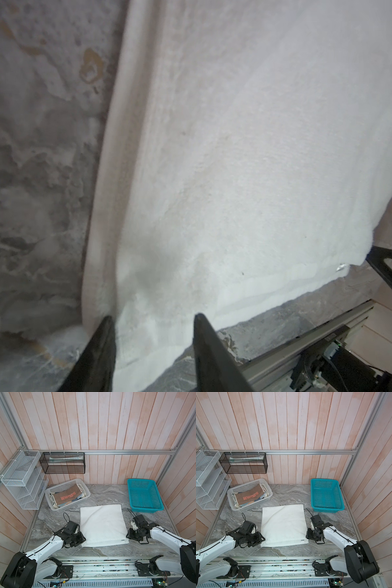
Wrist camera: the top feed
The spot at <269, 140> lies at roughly 11.0 cm from the camera.
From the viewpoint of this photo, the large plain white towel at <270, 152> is 11.3 cm away.
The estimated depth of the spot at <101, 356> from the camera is 6.7 cm.
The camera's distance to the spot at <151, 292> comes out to 10.3 cm.
